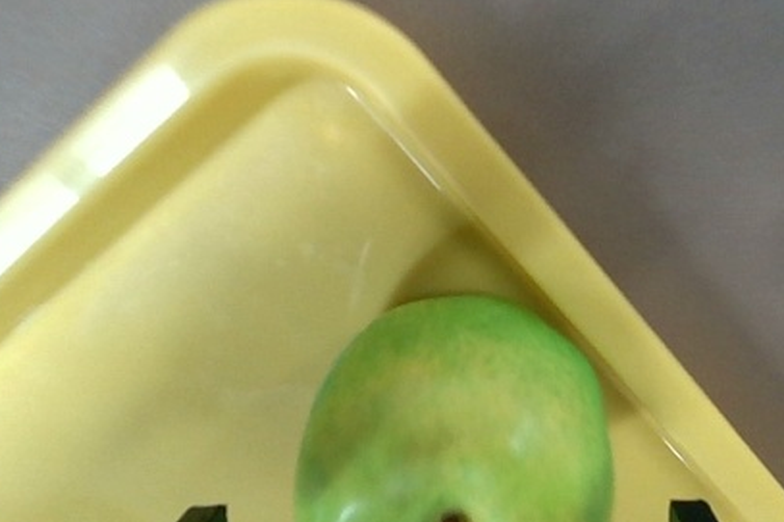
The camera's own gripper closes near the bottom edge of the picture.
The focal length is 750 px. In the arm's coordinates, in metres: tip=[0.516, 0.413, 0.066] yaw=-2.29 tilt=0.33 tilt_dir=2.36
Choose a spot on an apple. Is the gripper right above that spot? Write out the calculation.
Apple: pixel (453, 467)
Going straight down, the gripper lands at: (450, 517)
Gap right in the image ≈ 0.002 m
Gap up in the image ≈ 0.015 m
Image right, in the arm's axes = (cos(yaw), sin(yaw)) = (cos(-2.29), sin(-2.29)) = (-0.659, -0.752)
Image up, in the arm's axes = (-sin(yaw), cos(yaw)) = (0.752, -0.659)
Move = gap right × image right + gap up × image up = 0.002 × (-0.659, -0.752) + 0.015 × (0.752, -0.659) = (0.010, -0.011) m
Goal = tip + move = (0.516, 0.413) + (0.010, -0.011) = (0.526, 0.402) m
Length of the move = √(0.010² + (-0.011)²) = 0.015 m
Lined up (within 0.02 m)? 0.015 < 0.02, so yes
